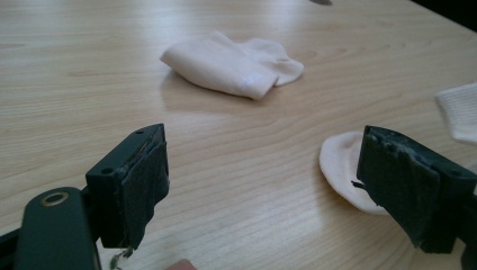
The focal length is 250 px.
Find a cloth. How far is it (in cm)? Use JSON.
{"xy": [235, 69], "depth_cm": 21.2}
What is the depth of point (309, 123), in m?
0.206
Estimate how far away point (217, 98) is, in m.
0.209
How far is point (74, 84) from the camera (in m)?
0.194
